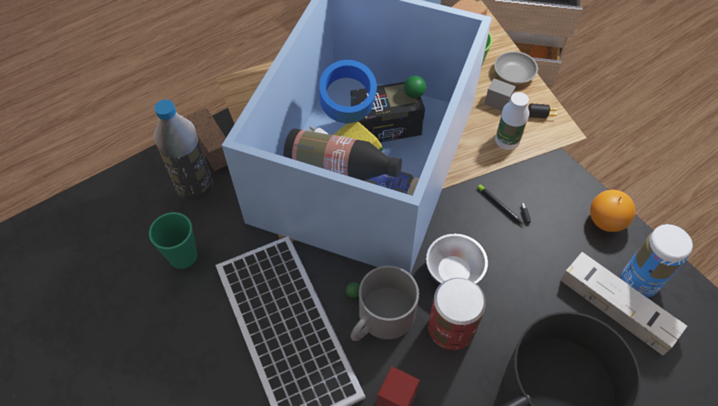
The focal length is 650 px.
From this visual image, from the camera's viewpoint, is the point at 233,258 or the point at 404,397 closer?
the point at 404,397

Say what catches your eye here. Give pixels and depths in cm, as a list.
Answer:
- cup (172,236): 108.0 cm
- ball (415,86): 114.6 cm
- box (623,304): 100.5 cm
- jar (657,260): 95.5 cm

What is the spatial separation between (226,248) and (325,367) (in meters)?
0.277

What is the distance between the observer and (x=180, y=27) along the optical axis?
8.311 ft

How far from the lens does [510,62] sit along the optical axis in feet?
4.350

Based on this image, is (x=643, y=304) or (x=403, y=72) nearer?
(x=643, y=304)

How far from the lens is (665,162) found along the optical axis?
216.5 centimetres

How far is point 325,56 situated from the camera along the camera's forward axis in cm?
123.7

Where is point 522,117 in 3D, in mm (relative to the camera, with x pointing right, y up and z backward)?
(288, 150, -1143)

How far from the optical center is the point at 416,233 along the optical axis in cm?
97.4

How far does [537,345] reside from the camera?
100.3cm

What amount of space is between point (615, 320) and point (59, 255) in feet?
3.018

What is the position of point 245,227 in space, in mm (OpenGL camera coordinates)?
(-197, -43, -1126)

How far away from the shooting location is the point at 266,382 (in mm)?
963

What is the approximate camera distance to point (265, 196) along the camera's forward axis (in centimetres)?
102.3

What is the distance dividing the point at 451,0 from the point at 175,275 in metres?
1.393

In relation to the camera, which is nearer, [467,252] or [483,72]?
[467,252]

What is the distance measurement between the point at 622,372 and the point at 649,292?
161 millimetres
